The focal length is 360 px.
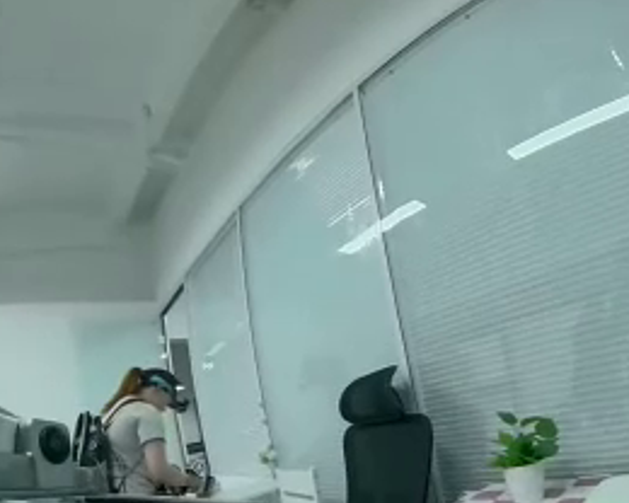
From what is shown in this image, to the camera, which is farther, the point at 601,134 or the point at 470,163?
the point at 470,163

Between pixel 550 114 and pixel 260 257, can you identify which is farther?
pixel 260 257

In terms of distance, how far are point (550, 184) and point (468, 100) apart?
453mm

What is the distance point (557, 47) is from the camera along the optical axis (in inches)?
38.10

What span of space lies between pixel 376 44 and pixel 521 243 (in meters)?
1.180

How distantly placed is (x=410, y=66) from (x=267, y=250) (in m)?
1.128

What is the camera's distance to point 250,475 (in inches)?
80.01

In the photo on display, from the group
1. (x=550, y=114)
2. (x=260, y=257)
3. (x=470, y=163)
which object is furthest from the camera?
(x=260, y=257)

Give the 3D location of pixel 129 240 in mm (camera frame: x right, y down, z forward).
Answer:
(-1950, -185, 4077)

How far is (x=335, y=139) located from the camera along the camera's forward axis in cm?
174.9

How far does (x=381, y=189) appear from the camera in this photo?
144.8 cm

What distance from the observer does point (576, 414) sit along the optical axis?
0.697m

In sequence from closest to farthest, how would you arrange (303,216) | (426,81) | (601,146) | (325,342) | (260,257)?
1. (601,146)
2. (426,81)
3. (325,342)
4. (303,216)
5. (260,257)

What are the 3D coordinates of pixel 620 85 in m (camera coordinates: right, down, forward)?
(0.760, -0.525, 0.789)

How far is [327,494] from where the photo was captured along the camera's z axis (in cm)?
142.8

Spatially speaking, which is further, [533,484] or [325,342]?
[325,342]

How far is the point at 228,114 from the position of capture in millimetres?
2816

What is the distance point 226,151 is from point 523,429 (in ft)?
8.404

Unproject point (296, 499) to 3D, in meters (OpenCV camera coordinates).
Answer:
(-0.146, 1.051, 1.398)

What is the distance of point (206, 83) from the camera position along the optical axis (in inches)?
113.74

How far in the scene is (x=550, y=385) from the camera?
2.553 feet

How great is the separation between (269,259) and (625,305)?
1681mm

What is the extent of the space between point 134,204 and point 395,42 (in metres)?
3.196
